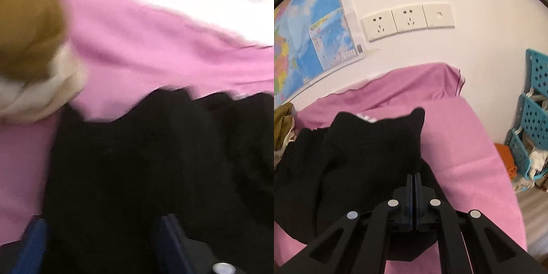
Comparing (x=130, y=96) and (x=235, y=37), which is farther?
(x=235, y=37)

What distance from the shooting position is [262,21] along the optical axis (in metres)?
0.402

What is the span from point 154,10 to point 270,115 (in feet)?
0.791

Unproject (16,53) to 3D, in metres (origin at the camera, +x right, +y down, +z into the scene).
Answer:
(-0.070, -0.051, 0.134)

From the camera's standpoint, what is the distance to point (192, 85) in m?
0.341

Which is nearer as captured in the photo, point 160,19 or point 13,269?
point 13,269

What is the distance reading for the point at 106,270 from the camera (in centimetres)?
11.4

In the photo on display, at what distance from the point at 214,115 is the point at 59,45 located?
0.137 meters

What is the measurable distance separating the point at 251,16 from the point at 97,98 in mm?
333

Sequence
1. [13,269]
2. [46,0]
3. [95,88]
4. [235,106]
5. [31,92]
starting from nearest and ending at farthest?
[13,269] < [46,0] < [31,92] < [235,106] < [95,88]

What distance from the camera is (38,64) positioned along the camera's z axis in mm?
155

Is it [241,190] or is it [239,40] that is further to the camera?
[239,40]

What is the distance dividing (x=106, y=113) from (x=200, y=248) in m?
0.187

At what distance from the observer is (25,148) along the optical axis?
19.7cm

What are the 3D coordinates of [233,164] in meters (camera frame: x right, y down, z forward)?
(0.069, 0.018, 0.172)

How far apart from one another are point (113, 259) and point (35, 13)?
151 millimetres

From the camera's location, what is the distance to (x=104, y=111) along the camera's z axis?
10.08 inches

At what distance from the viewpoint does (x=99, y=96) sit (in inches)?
10.61

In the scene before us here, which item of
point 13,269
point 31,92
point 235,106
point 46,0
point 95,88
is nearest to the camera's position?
point 13,269

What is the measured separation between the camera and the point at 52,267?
0.382 feet

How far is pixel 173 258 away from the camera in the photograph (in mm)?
93

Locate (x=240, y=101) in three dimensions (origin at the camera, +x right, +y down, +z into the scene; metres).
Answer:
(0.095, -0.033, 0.219)

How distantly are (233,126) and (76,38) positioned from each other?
24.2cm
